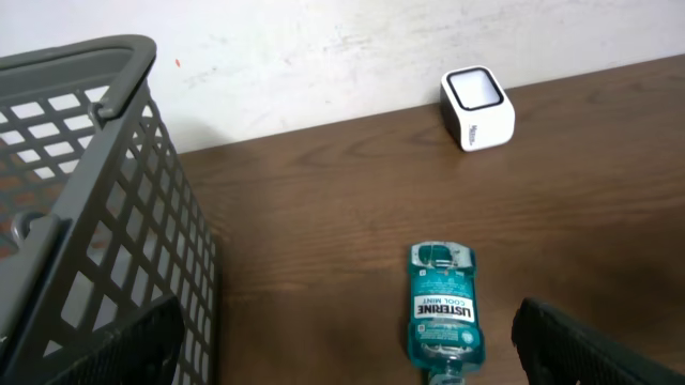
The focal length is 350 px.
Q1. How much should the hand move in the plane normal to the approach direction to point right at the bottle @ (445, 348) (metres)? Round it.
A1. Shift 0.09 metres right and 0.19 metres down.

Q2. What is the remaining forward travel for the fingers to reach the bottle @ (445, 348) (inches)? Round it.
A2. About 6 inches along the axis.

